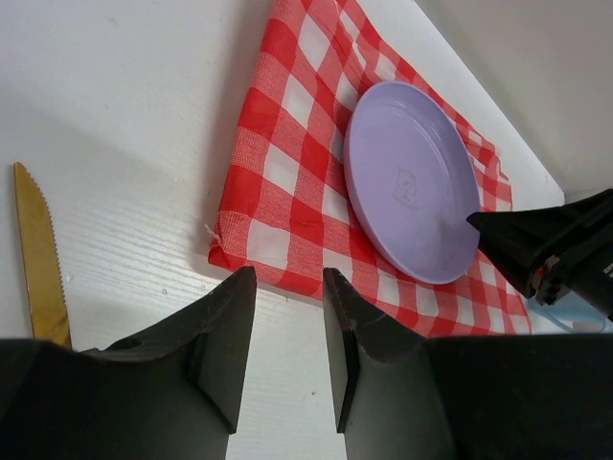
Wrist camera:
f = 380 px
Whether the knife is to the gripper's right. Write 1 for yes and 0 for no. 0
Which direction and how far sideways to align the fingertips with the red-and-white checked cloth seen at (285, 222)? 1.0 cm to the left
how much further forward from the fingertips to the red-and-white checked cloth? approx. 8.5 cm
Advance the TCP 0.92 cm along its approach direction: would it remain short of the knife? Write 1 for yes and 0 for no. 1
